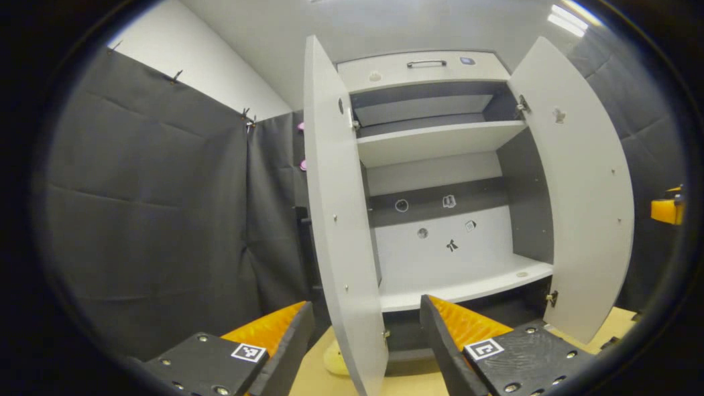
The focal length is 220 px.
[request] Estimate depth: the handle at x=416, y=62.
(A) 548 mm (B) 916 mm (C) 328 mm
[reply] A
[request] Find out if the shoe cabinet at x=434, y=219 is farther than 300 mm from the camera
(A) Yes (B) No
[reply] A
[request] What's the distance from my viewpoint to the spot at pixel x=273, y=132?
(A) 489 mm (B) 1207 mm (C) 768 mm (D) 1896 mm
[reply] B
